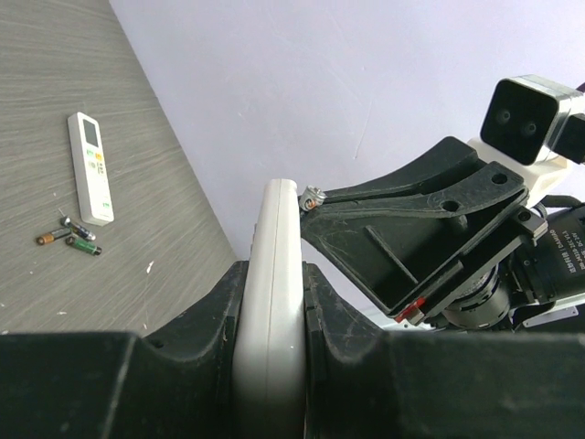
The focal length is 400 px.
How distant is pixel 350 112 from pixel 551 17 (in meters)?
0.370

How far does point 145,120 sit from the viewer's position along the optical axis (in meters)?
0.697

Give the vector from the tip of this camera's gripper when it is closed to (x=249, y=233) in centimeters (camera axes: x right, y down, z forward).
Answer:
(-8.4, 1.2, 70.7)

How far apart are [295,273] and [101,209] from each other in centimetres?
42.9

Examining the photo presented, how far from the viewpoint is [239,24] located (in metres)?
0.737

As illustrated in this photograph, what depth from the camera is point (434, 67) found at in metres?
0.728

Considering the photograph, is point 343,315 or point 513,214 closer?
point 343,315

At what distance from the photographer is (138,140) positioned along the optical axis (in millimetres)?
651

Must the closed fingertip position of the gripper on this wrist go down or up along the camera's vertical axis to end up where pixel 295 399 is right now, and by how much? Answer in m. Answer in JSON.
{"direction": "down", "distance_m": 0.021}

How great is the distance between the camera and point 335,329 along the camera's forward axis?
8.2cm

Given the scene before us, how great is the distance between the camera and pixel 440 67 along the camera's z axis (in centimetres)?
72.7

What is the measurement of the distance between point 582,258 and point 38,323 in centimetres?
44.5

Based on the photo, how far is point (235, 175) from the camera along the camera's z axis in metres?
0.820

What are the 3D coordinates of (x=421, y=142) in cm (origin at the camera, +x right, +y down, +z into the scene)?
(24.8, -14.9, 76.8)

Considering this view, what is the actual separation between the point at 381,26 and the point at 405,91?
0.400 feet

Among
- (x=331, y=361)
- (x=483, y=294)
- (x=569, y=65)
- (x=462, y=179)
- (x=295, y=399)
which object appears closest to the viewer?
(x=331, y=361)

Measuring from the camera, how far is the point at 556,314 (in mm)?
909

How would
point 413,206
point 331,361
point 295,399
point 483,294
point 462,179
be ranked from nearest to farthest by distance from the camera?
point 331,361, point 295,399, point 413,206, point 462,179, point 483,294

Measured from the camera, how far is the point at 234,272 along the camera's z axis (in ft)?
0.416

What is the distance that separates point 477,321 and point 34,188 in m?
0.446

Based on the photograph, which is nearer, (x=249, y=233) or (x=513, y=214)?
(x=513, y=214)

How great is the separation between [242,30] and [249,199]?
1.077ft

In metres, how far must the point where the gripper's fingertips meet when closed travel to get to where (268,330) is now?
0.055

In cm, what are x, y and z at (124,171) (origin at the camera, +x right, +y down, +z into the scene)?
(-25.2, -7.2, 58.3)

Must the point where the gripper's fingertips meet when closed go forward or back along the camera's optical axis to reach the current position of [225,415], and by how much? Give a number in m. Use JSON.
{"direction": "back", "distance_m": 0.061}

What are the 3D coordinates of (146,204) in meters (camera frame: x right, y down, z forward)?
(-0.227, -0.023, 0.606)

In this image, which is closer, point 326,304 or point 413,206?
point 326,304
